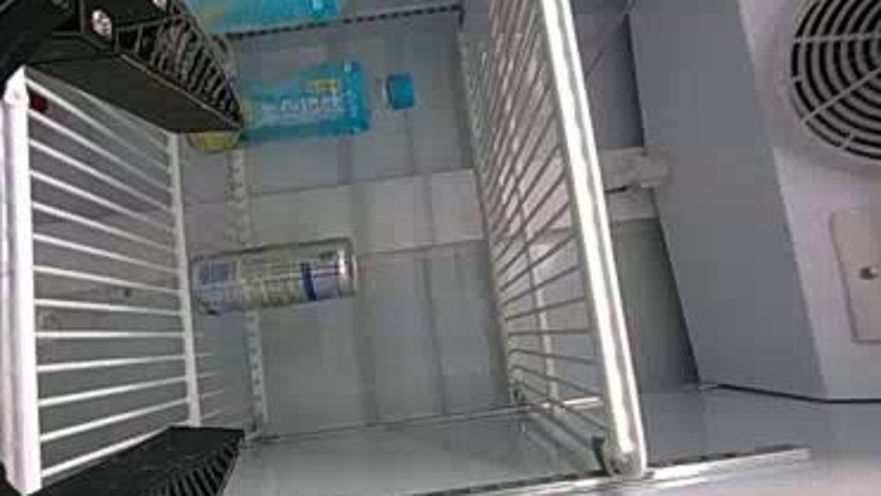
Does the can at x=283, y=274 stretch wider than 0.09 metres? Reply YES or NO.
NO
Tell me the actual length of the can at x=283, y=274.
0.13 metres
